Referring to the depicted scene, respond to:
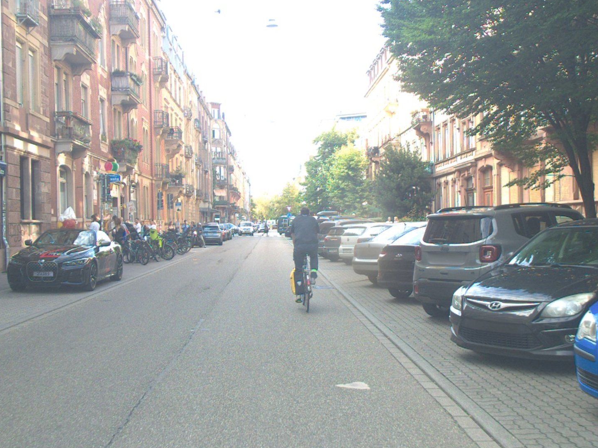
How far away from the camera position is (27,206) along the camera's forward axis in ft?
72.2

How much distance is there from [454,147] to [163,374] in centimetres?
3929

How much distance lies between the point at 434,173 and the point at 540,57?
35760 millimetres

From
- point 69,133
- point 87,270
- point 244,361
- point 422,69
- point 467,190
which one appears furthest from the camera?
point 467,190

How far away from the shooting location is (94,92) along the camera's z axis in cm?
3112

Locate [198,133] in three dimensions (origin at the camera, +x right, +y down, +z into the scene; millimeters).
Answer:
(-10974, -9492, 72741)

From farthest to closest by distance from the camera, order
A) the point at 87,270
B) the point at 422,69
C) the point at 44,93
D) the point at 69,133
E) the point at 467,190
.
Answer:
the point at 467,190 → the point at 69,133 → the point at 44,93 → the point at 422,69 → the point at 87,270

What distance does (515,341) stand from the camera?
22.4 feet

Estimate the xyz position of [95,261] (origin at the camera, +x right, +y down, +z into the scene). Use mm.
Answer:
(-4667, 824, 15209)

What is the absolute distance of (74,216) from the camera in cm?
2411

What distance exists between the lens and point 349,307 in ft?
41.6

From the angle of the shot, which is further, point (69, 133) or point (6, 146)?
point (69, 133)

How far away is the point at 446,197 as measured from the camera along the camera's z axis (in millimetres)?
45845

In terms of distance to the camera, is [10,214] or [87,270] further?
[10,214]

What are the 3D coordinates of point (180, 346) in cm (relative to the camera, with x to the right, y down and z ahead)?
(-150, 148, 844)

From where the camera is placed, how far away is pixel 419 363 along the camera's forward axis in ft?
24.5

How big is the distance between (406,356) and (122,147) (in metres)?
28.9

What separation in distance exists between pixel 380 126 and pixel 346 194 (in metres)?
7.91

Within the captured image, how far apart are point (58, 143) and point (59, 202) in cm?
211

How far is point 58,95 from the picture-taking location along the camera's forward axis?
86.1ft

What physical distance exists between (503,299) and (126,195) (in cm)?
3302

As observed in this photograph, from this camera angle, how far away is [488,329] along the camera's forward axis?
7.04 metres

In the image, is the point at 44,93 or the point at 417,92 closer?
the point at 417,92
